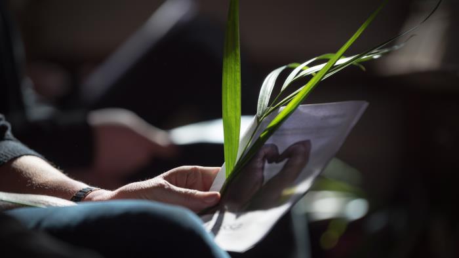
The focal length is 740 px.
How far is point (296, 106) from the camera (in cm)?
78.6
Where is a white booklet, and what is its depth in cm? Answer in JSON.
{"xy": [279, 171], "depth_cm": 81.1}
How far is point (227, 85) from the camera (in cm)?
83.2
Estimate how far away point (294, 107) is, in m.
0.785
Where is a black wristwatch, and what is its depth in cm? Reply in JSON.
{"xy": [82, 194], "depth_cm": 83.2}
